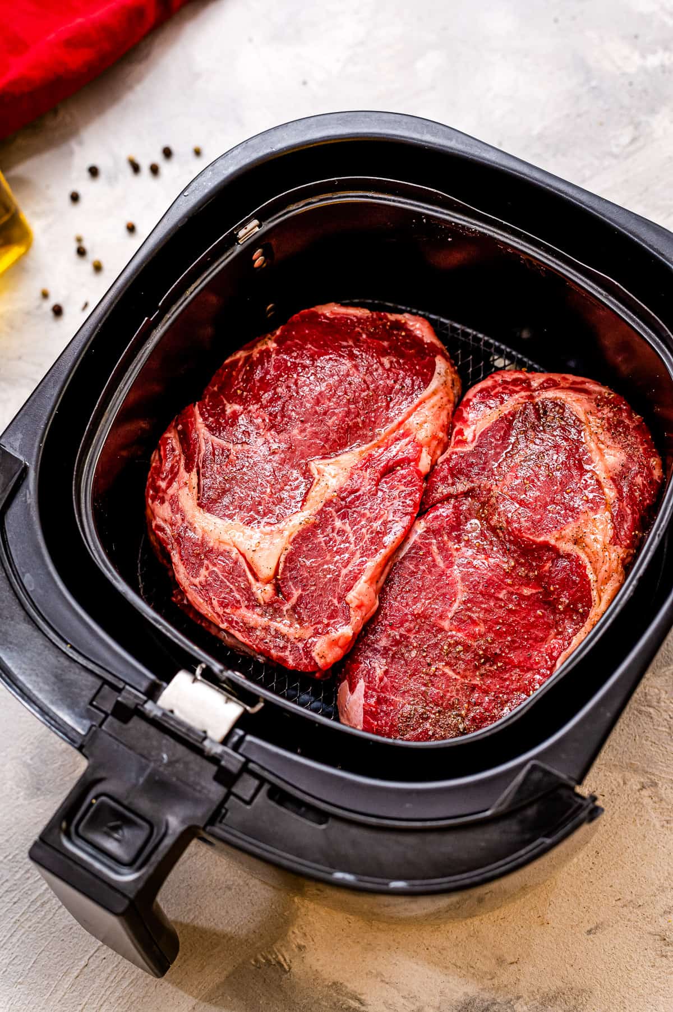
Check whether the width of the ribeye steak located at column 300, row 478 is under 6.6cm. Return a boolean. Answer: False
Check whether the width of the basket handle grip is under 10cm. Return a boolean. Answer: True
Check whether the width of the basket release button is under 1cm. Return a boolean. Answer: False
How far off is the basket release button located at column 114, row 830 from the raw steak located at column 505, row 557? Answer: 18.9cm
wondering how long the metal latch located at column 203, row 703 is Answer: 3.2cm
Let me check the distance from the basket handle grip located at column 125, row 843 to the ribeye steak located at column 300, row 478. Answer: 17.2cm
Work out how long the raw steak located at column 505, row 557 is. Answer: 16.4cm
